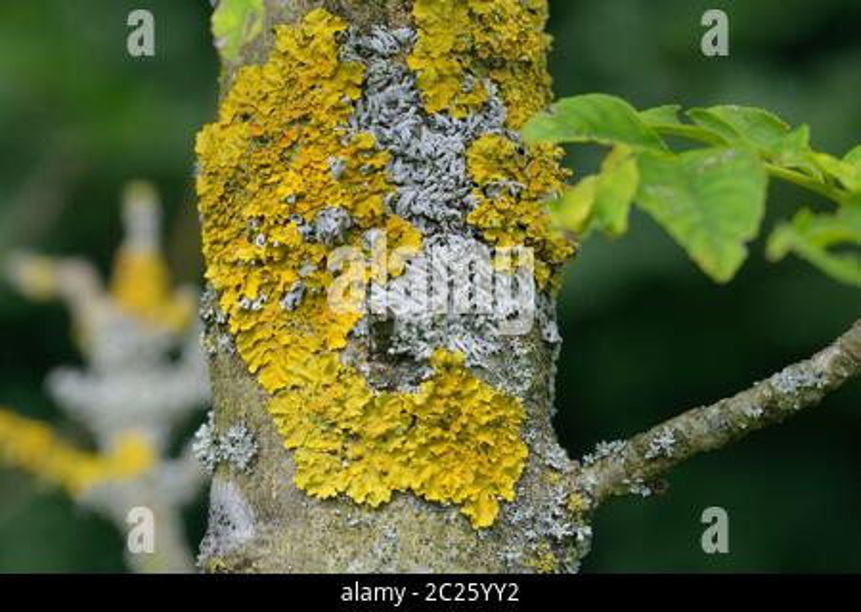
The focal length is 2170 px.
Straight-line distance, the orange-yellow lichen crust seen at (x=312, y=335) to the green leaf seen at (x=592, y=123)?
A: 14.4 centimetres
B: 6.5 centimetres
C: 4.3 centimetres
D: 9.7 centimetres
D: 9.7 centimetres
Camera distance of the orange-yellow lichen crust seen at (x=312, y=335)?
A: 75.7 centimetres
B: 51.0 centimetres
B: 51.0 centimetres
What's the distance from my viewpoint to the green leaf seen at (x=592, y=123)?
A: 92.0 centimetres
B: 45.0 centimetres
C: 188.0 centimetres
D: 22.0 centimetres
B: 45.0 centimetres
